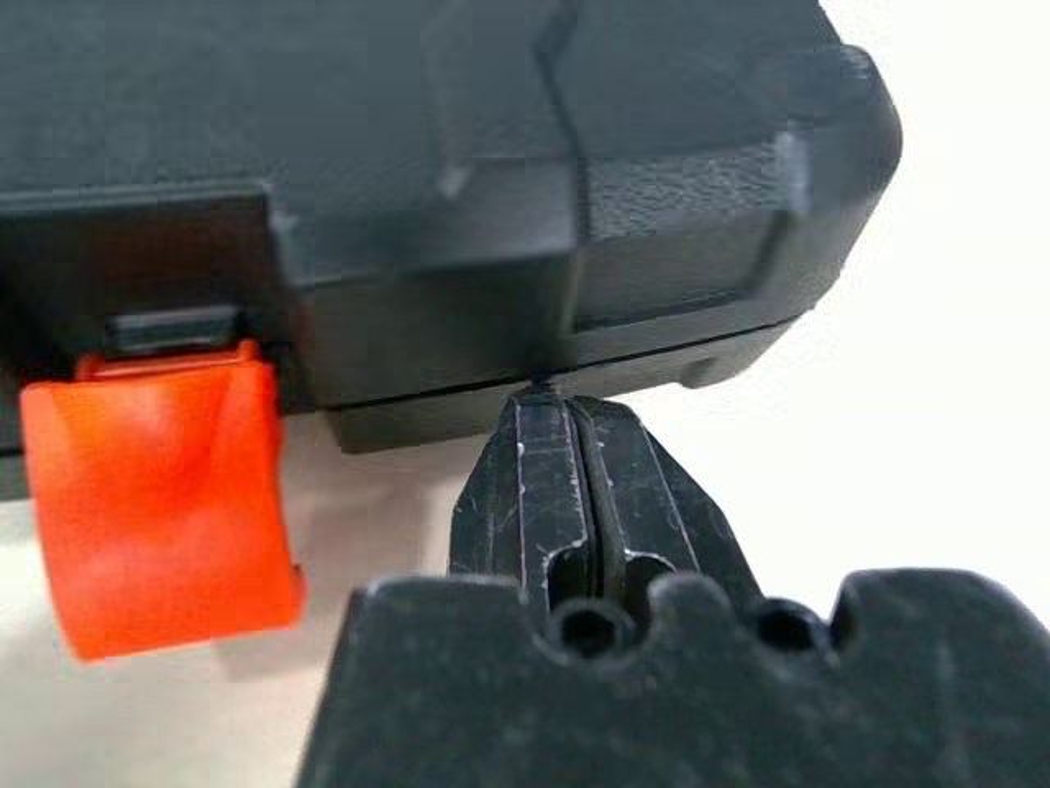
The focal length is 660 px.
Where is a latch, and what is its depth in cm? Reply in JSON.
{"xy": [158, 494], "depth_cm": 7.7}
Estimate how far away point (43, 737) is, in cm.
9.4
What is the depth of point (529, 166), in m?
0.07
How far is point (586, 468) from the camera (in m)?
0.07
